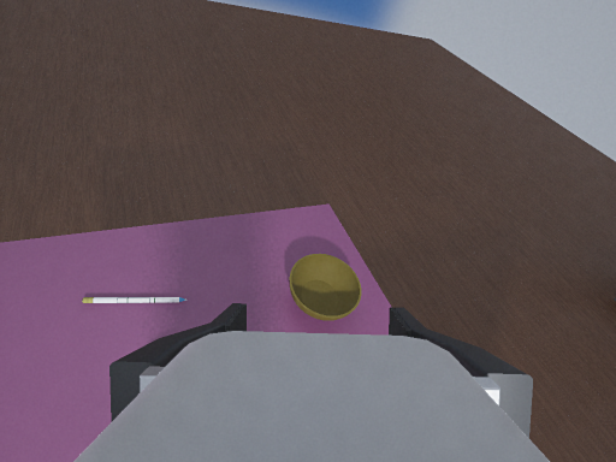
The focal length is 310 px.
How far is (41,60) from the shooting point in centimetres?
202.0

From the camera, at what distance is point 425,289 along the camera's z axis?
151.7 centimetres

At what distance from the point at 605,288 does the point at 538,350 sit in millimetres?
873

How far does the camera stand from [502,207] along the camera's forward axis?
2.202m

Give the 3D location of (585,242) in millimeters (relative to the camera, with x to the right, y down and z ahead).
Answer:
(1917, 79, 2162)

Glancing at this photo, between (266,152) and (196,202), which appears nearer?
(196,202)

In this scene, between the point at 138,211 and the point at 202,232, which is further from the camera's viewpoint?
the point at 138,211

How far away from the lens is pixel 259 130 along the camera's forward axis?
6.885 feet

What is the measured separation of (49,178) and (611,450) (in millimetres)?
2576

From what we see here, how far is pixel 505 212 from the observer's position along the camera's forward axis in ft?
7.123

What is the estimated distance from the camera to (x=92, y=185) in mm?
1441

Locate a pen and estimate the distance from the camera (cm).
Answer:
(132, 300), 40.7 cm

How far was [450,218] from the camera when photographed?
1.962 m

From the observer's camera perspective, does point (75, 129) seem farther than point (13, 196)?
Yes

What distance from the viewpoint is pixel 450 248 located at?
1768mm

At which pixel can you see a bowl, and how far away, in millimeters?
[324,286], 498 millimeters

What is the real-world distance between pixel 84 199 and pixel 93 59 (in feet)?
4.673

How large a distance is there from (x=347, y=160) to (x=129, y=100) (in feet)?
4.712

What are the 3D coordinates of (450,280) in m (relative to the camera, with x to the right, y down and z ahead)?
(0.728, 0.255, 1.597)
